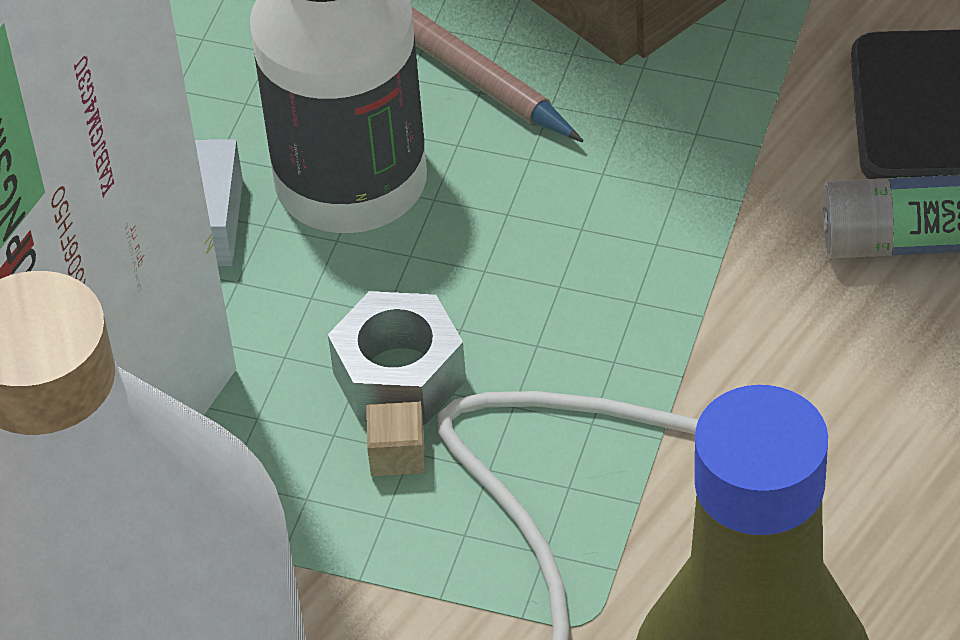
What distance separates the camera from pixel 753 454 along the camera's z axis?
0.667 metres

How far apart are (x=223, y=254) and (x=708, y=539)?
0.361m

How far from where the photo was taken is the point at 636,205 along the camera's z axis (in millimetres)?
1024

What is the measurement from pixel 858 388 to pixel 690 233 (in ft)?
0.282

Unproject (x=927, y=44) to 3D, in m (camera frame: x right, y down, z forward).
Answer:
(0.159, -0.098, 1.055)

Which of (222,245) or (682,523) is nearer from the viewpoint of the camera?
(682,523)

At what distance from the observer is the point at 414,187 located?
1.024m

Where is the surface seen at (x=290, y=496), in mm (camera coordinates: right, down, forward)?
(-61, 57, 952)

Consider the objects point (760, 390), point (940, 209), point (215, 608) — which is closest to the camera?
point (215, 608)

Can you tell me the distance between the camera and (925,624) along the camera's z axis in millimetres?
910

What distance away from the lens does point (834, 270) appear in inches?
39.43

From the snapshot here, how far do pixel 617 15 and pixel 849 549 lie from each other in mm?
226

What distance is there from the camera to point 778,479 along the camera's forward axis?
66.2 centimetres

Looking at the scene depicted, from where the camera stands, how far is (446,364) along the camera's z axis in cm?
96.0

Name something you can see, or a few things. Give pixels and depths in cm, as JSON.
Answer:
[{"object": "nut", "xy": [395, 330], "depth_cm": 98.1}, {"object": "cube", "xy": [395, 439], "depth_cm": 94.2}]

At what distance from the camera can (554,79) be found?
3.491 feet

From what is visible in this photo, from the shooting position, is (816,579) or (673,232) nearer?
(816,579)

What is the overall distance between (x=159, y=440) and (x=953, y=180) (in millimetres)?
438
